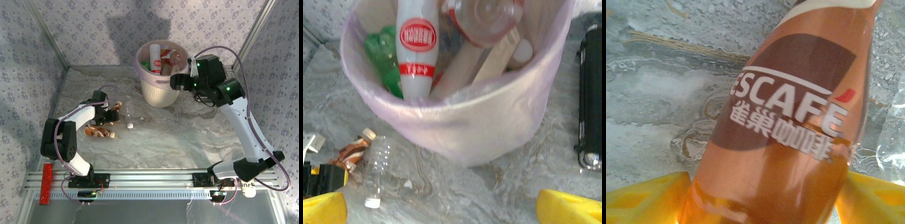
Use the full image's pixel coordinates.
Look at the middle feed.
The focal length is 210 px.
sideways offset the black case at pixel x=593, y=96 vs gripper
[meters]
Right: 0.283 m
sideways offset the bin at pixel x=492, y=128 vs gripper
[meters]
Right: 0.053 m
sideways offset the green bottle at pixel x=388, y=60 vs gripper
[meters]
Left: 0.071 m
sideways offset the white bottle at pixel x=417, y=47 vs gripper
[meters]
Left: 0.025 m
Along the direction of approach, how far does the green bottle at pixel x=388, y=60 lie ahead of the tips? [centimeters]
Around 22.8 cm
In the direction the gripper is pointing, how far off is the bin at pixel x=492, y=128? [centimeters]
Around 11.8 cm
